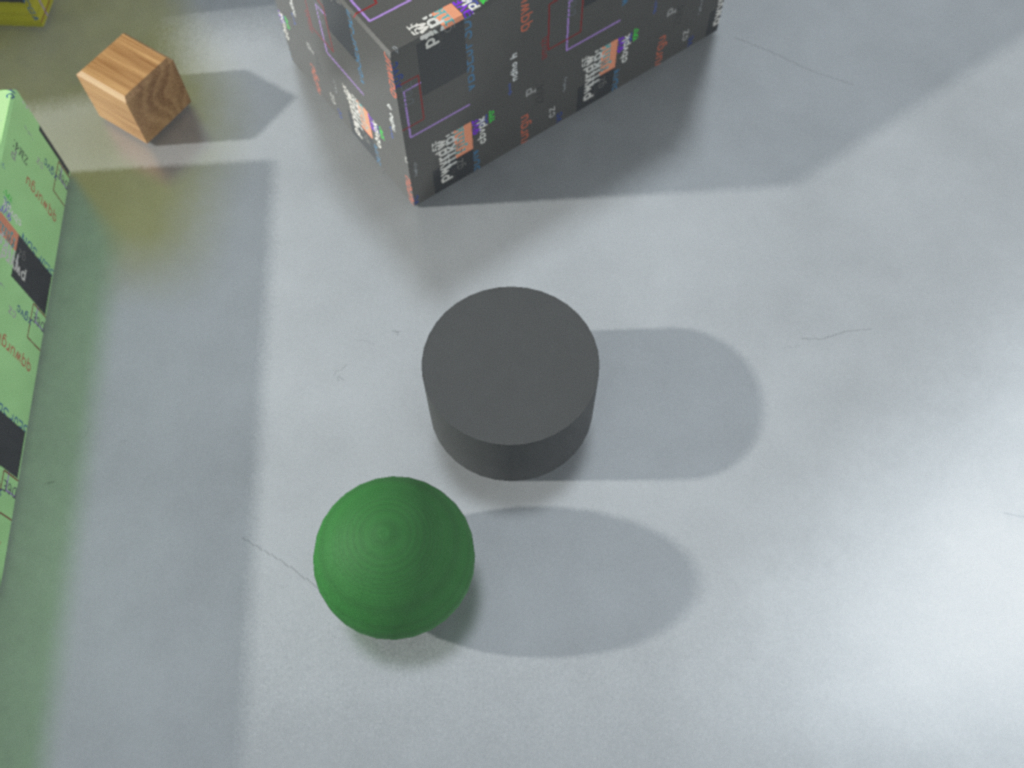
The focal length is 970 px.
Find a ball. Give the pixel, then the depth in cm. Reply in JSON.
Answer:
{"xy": [394, 558], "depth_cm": 22.1}

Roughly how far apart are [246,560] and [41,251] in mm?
117

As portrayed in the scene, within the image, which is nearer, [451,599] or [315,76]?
[451,599]

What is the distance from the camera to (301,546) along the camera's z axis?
0.263m

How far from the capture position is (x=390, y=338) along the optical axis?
0.954ft

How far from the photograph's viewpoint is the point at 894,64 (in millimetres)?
337

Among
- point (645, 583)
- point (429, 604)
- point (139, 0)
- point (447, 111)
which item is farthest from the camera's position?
point (139, 0)

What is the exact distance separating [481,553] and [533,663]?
0.105ft

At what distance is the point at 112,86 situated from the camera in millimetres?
307

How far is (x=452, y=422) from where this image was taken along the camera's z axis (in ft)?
0.819

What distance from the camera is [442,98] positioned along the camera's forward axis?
279 millimetres

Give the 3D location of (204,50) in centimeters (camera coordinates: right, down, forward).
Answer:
(-10.8, -11.8, 34.2)

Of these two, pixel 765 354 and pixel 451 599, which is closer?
pixel 451 599

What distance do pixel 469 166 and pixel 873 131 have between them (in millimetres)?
135

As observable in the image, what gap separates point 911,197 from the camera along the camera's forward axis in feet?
1.023

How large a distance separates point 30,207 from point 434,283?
0.122m

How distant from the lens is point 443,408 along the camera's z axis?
0.825ft

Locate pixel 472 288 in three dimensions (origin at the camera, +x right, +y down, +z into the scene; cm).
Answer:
(-1.2, -2.9, 29.8)
